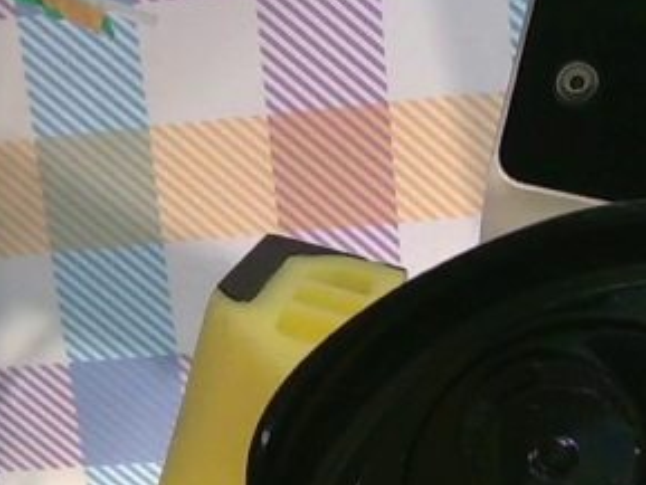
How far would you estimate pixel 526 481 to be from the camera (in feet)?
0.309

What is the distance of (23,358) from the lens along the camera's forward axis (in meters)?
0.681

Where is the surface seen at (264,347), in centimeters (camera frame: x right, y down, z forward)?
(-0.8, 1.4, 11.9)

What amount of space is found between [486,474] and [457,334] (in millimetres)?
18

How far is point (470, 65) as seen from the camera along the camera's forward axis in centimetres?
63.6

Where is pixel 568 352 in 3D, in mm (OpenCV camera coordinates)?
(25, 11, 92)

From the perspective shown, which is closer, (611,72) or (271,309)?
(271,309)

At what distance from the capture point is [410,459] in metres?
0.095

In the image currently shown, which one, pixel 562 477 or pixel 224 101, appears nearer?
pixel 562 477

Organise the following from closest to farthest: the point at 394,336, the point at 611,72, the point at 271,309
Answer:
the point at 394,336, the point at 271,309, the point at 611,72

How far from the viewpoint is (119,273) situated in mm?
668

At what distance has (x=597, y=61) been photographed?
0.535 feet

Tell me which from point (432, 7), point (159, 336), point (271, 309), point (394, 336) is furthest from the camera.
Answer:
point (159, 336)

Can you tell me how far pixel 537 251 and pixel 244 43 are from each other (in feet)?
1.890

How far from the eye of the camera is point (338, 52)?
0.636m

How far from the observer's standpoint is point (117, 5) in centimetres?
63.4

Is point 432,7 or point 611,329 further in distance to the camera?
point 432,7

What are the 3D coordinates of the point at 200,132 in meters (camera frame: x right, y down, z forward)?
(-0.091, -0.081, 0.649)

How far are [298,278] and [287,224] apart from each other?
0.517 meters

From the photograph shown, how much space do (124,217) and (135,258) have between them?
32mm

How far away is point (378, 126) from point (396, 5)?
8.6cm

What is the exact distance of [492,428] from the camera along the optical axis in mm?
94
